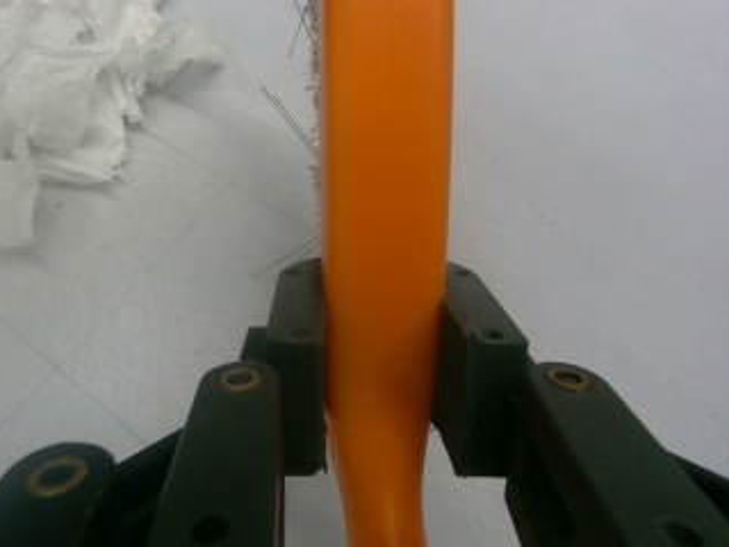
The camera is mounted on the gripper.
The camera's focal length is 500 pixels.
- Order the spot at pixel (x=99, y=409) and the spot at pixel (x=356, y=240) by distance to the camera: which is closest?
- The spot at pixel (x=356, y=240).
- Depth estimate for the orange handle at (x=383, y=206), please.
- Approx. 3.4 inches.
- What distance separates the orange handle at (x=383, y=206) from the spot at pixel (x=356, y=240)?
- Approx. 0.3 inches.
- Compare the spot at pixel (x=561, y=254) with the spot at pixel (x=78, y=479): which one is closer to the camera?
- The spot at pixel (x=78, y=479).
- does the camera sit more than 4.4 inches from the spot at pixel (x=46, y=263)
- Yes.
- What's the depth to the spot at pixel (x=80, y=356)?
- Approx. 6.3 inches.
